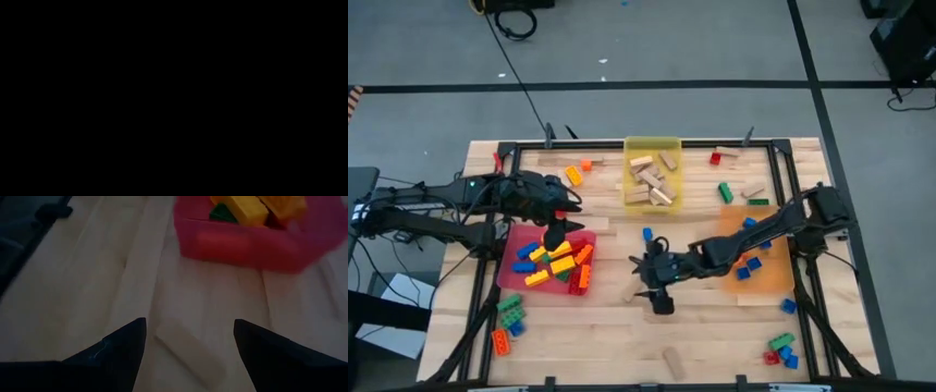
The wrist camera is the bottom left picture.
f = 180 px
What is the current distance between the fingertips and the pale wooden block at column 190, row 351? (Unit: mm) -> Approximately 85 mm.
